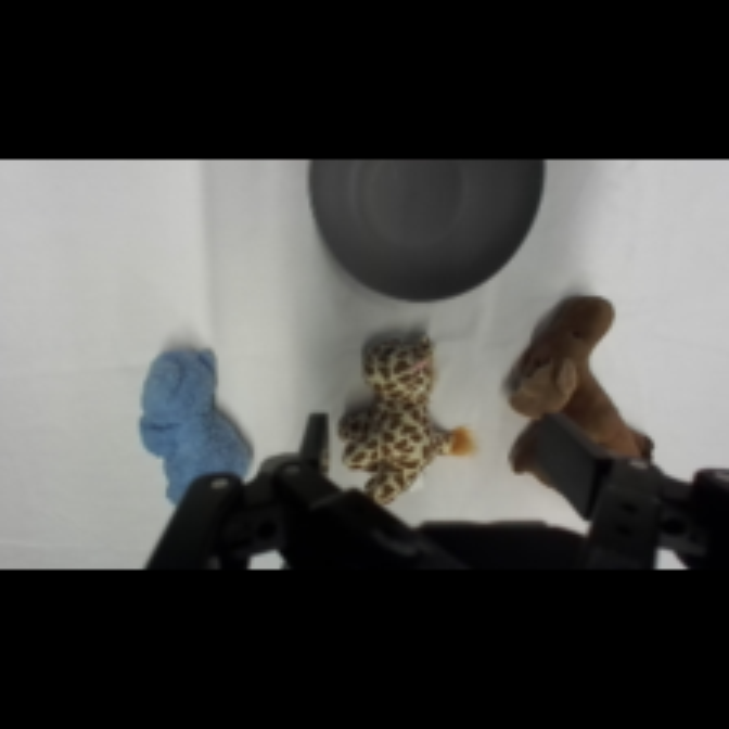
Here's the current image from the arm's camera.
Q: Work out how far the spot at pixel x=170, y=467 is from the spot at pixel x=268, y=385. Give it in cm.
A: 11.7
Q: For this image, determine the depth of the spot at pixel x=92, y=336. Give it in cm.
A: 38.7
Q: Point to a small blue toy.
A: x=187, y=421
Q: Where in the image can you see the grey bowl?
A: x=427, y=226
